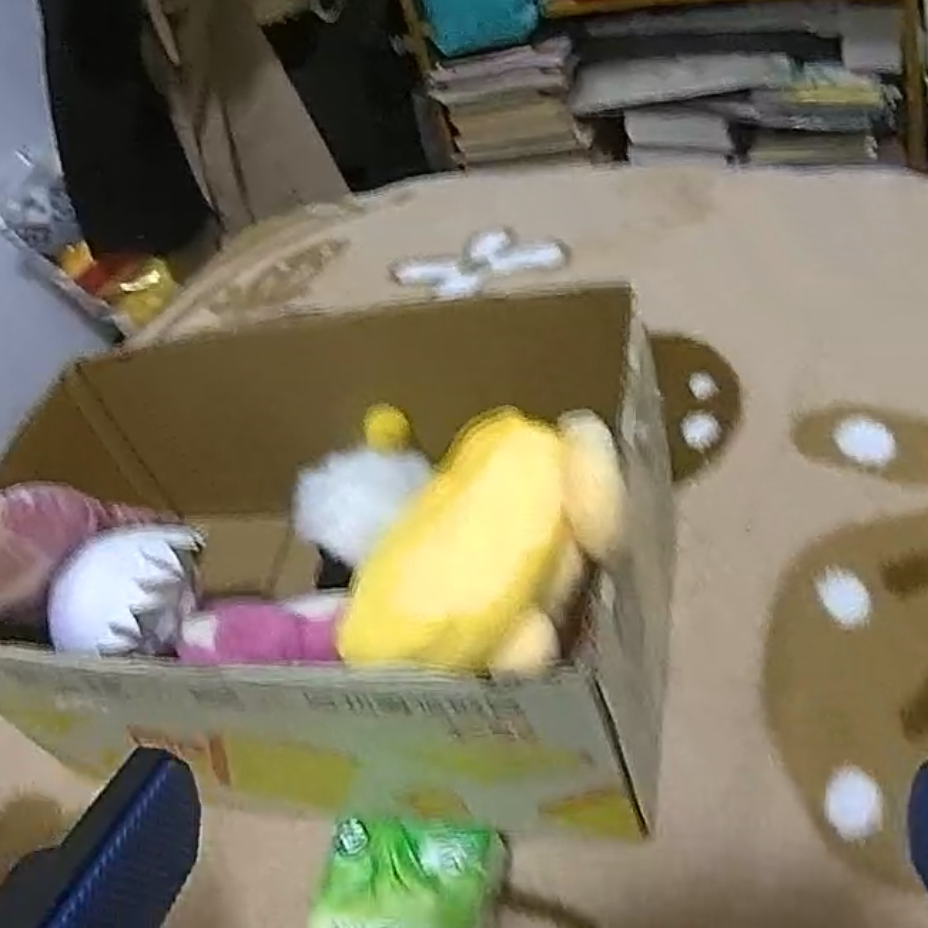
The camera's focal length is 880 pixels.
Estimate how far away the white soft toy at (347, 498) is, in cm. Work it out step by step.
True size: about 5.8 cm
Edges: (312, 542), (408, 423)
Size in the image = sqrt((408 - 312)^2 + (542 - 423)^2) = 153 px
Distance from the camera = focal length * true size / size in the image = 880 * 5.8 / 153 = 33.4 cm
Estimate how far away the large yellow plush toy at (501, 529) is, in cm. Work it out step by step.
True size: about 6.6 cm
Edges: (431, 666), (557, 422)
Size in the image = sqrt((557 - 431)^2 + (666 - 422)^2) = 275 px
Distance from the camera = focal length * true size / size in the image = 880 * 6.6 / 275 = 21.1 cm
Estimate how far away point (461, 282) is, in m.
0.52
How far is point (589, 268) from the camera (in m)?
0.50
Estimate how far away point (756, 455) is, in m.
0.37
